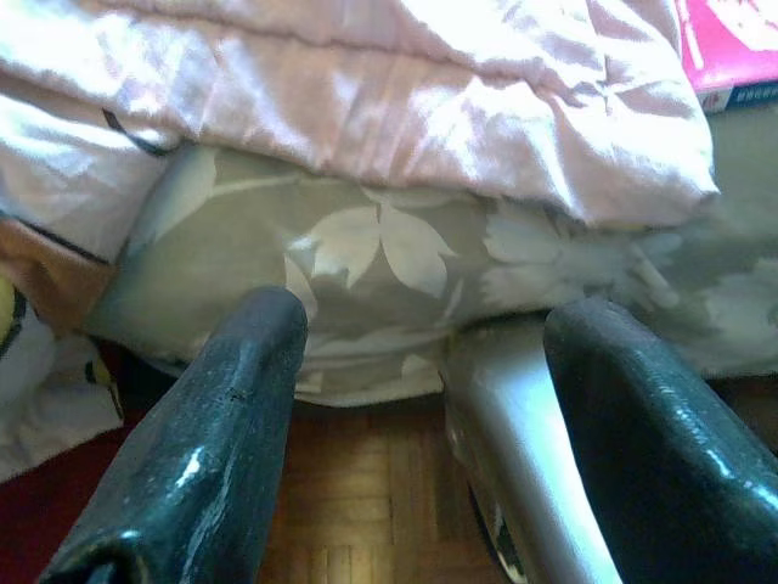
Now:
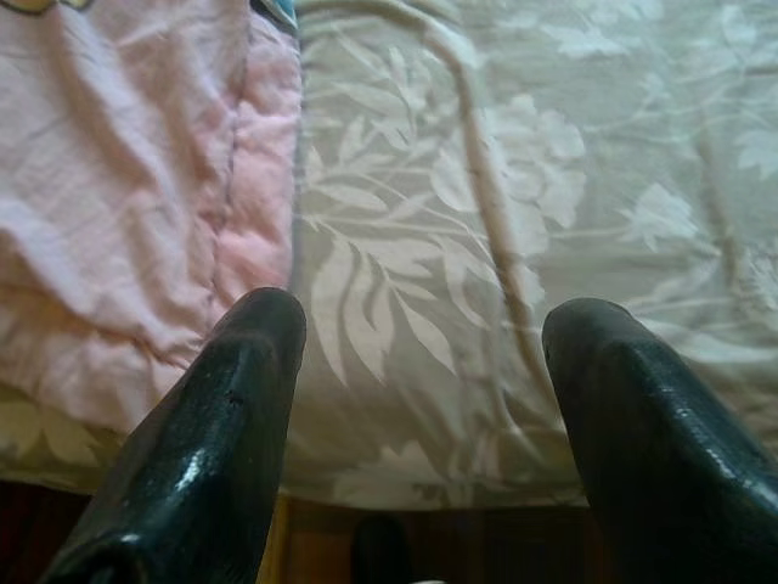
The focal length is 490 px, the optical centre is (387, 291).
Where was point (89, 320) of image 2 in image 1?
[466, 65]
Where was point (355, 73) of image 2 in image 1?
out of view
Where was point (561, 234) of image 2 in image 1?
out of view
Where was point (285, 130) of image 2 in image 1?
out of view
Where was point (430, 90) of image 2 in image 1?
out of view
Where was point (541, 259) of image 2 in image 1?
out of view
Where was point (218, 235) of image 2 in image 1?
out of view
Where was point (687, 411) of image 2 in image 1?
on the gripper
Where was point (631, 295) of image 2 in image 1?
out of view
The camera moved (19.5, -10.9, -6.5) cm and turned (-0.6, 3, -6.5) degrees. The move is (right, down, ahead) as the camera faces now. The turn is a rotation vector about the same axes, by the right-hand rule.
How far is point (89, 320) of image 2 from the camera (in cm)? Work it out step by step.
Match in image 1: (466, 65)
Lens distortion: small
Corrected for the turn = (466, 65) rotated by (0.6, -3, 6.5) degrees = (465, 70)
Disparity in x = 465 - 89 = 376 px
Pixels from centre = 465 - 387 = 78 px
Depth = (focal length * move right - pixels from centre * move ahead) / disparity = (490 * 19.5 - 78 * (-6.5)) / 376 = (9555 - (-507)) / 376 = 10062 / 376 = 26.8 cm
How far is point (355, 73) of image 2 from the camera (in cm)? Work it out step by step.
Match in image 1: out of view, so can't triangulate
Estimated depth ≈ 35.5 cm
